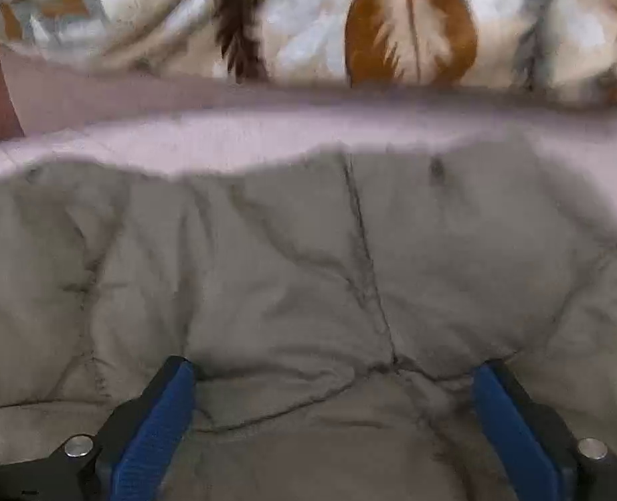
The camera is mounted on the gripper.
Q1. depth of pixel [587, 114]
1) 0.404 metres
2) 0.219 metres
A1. 1)

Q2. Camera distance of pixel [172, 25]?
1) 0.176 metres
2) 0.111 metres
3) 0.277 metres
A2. 3)

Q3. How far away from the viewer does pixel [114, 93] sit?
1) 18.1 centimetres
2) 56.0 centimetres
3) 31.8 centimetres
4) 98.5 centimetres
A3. 3)

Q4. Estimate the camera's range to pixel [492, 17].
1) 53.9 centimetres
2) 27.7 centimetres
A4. 2)

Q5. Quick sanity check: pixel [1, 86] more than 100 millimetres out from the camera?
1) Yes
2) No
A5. 1)

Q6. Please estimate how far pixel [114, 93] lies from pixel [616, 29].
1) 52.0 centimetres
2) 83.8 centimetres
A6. 1)

